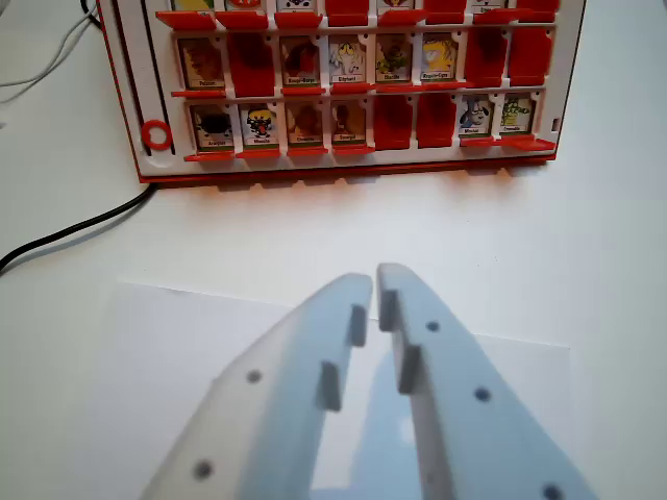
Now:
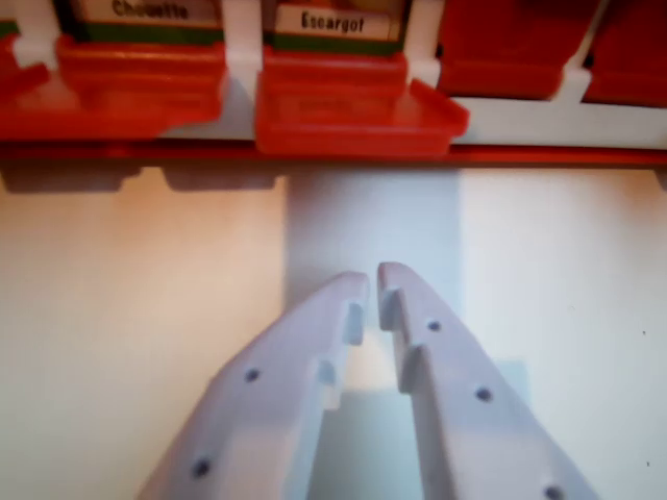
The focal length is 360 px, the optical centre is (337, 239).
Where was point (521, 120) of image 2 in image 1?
[403, 155]
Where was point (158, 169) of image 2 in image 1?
[302, 181]
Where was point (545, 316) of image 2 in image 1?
[427, 216]
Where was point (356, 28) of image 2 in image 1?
[354, 138]
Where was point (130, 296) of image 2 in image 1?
[296, 213]
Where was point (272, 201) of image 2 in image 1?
[334, 187]
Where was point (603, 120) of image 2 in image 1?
[429, 153]
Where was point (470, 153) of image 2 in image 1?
[392, 167]
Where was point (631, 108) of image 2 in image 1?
[436, 149]
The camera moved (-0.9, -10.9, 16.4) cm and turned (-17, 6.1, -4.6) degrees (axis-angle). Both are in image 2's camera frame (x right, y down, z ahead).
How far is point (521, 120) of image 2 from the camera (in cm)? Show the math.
In image 1: (403, 155)
Lens distortion: small
Without the rotation = (403, 155) rotated by (17, -6.1, 4.6) degrees = (381, 38)
Parallax in x = 381 - 521 = -140 px
Pixels from centre = 381 - 337 = 44 px
Depth = (focal length · move right - pixels from centre · move ahead) / parallax = (360 · (-0.9) - 44 · 16.4) / (-140) = (-324 - 721.6) / (-140) = -1045.6 / (-140) = 7.5 cm
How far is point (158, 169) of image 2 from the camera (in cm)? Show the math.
In image 1: (302, 181)
Lens distortion: small
Without the rotation = (302, 181) rotated by (17, -6.1, 4.6) degrees = (267, 55)
Parallax in y = 55 - 169 = -114 px
Pixels from centre = 55 - 239 = -184 px
Depth = (focal length · move down - pixels from centre · move ahead) / parallax = (360 · (-10.9) - (-184) · 16.4) / (-114) = (-3924 - (-3017.6)) / (-114) = -906.4 / (-114) = 8.0 cm
